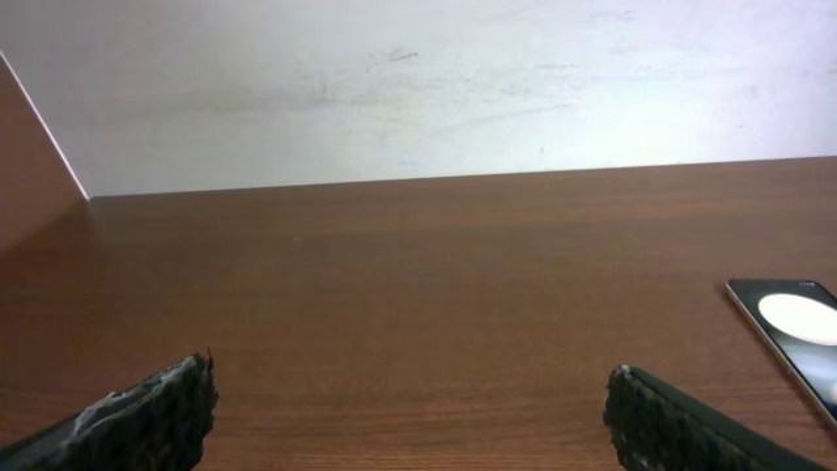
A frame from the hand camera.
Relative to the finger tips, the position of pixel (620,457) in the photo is lower.
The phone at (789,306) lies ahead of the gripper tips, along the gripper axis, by 20.7 centimeters.
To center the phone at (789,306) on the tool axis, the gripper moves 29.7 centimeters right and 12.7 centimeters down.
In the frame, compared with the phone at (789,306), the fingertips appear lower.
